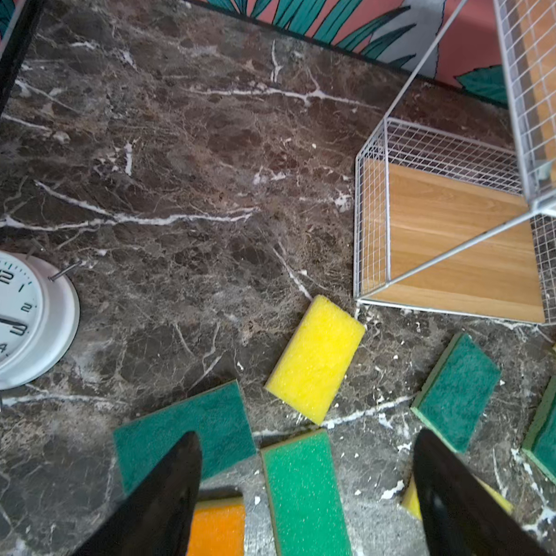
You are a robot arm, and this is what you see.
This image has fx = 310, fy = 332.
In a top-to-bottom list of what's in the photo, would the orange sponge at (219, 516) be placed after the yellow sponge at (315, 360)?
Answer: yes
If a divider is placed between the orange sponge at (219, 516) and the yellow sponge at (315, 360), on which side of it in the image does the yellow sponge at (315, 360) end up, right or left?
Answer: right
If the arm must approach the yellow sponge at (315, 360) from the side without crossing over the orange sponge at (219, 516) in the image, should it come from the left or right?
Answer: right
